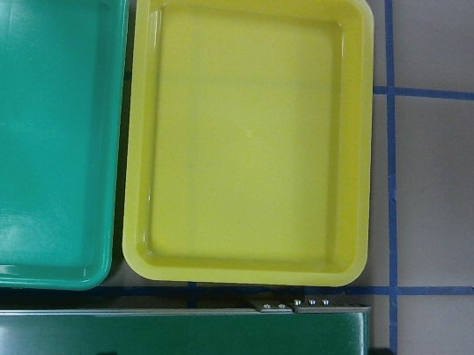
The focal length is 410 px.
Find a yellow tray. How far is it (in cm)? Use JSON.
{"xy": [248, 184], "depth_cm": 46.3}
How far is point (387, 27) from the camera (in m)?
0.49
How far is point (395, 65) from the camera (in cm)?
49.1
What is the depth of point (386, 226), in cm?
48.1
